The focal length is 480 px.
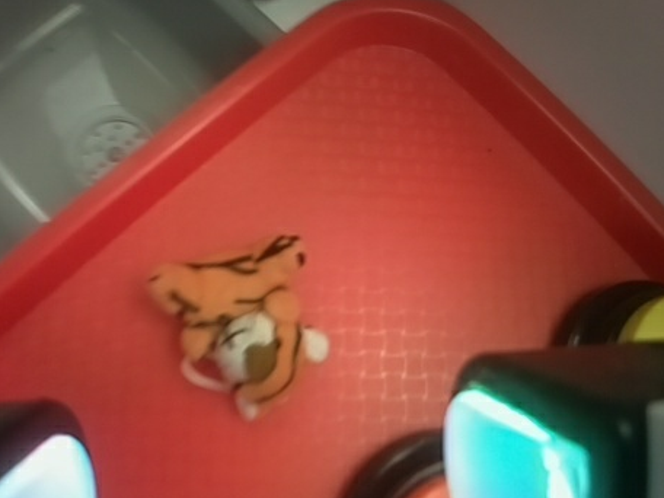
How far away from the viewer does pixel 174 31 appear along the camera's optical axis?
0.813 feet

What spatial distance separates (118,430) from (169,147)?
10.7 centimetres

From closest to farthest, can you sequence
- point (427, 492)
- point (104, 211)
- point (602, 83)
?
point (427, 492)
point (104, 211)
point (602, 83)

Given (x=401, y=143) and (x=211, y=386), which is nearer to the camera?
(x=211, y=386)

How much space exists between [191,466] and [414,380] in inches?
3.52

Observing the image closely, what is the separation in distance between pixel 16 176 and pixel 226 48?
0.131 m

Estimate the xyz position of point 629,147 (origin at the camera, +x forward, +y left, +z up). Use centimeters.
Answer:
(20.8, -12.6, 4.3)

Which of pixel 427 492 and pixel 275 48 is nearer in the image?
pixel 427 492

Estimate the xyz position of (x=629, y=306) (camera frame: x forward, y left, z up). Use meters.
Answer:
(0.185, -0.112, -0.021)

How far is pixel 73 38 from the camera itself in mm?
260

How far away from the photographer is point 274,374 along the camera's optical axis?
153mm

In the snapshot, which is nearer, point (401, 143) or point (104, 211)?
point (104, 211)

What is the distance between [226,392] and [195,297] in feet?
0.141

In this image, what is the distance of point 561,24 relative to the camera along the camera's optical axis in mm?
195

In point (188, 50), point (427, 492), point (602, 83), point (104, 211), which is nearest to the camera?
point (427, 492)

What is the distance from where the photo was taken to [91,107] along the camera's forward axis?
25.5 cm

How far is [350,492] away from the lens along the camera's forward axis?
17.3 cm

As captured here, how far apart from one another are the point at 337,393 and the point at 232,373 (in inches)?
1.88

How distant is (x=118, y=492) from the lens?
0.159 m

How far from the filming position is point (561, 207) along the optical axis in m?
0.219

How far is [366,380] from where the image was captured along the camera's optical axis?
0.185m

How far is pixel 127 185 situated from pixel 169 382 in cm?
7.5

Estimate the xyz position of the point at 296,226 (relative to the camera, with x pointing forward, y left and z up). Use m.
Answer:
(0.196, 0.014, 0.009)
